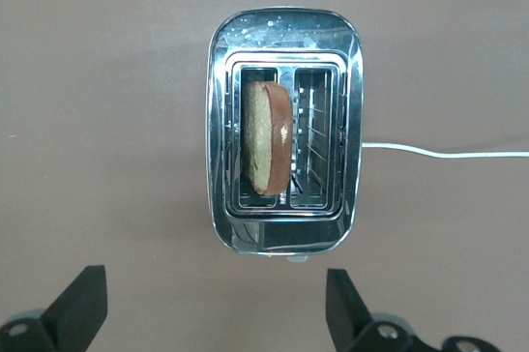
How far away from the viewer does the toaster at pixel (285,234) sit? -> around 0.381 metres
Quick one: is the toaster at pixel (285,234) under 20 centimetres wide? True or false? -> true
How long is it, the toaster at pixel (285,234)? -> around 0.245 metres
